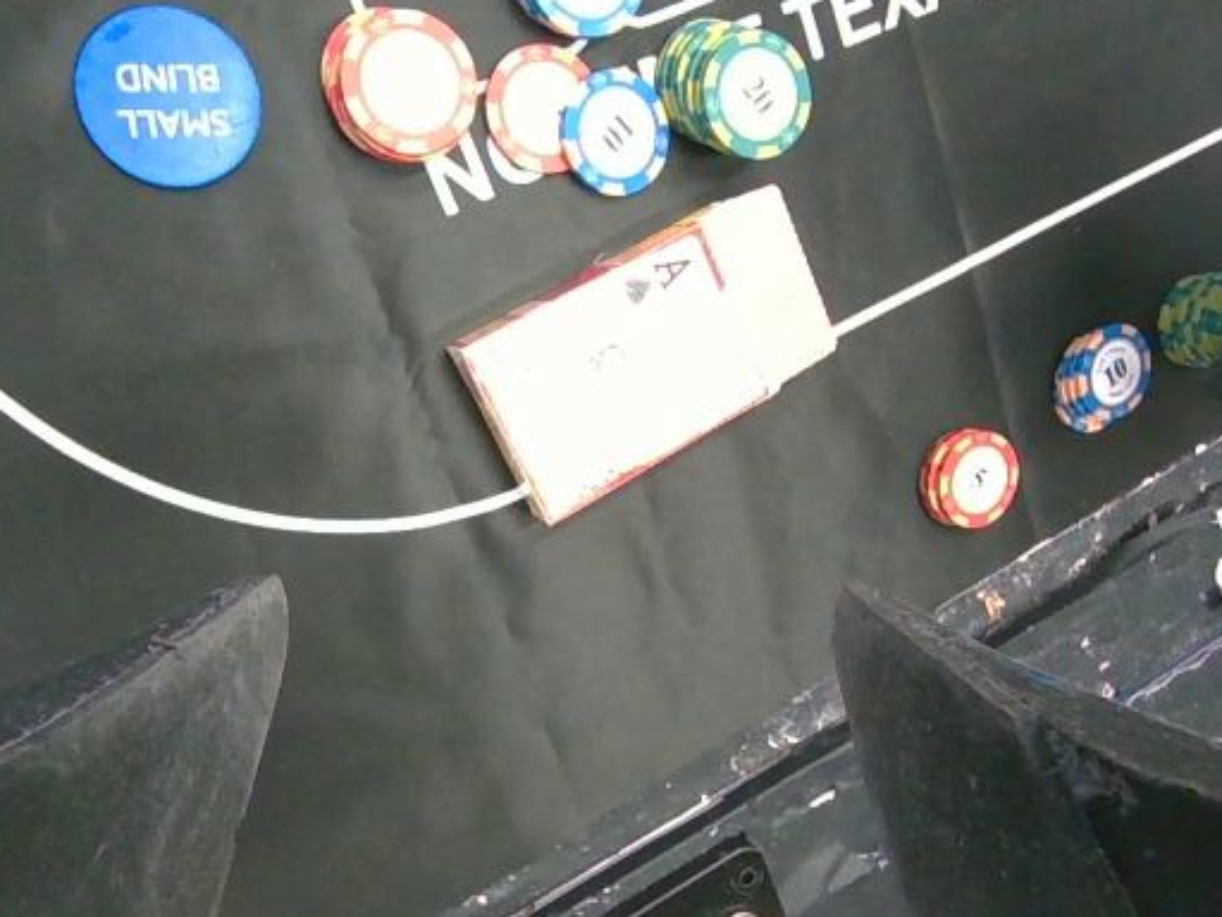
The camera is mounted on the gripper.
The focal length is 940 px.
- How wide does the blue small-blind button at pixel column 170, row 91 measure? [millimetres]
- 50 millimetres
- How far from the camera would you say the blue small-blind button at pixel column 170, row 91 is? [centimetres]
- 26.3 centimetres
